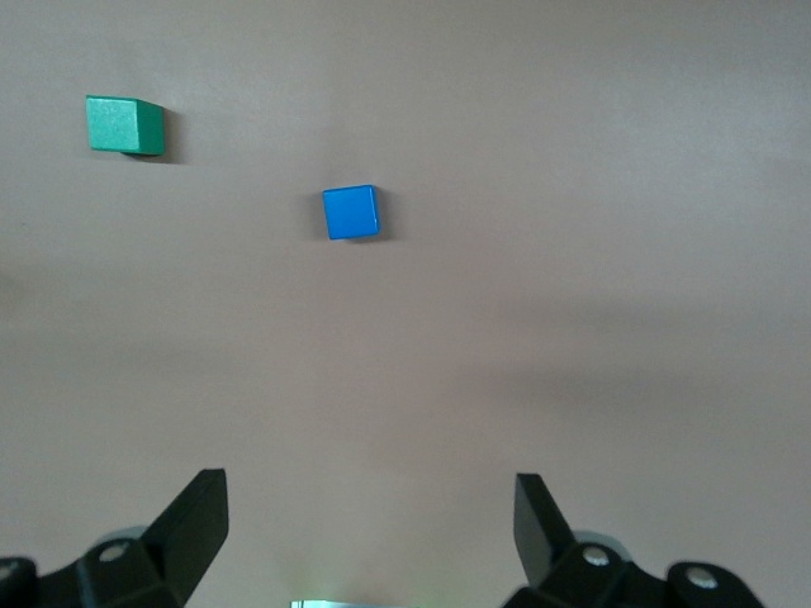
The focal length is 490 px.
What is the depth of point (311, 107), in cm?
50.7
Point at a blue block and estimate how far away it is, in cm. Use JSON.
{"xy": [350, 208], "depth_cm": 48.8}
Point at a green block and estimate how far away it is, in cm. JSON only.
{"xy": [124, 126], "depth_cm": 46.4}
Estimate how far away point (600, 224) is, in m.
0.536
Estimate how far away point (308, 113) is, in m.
0.509
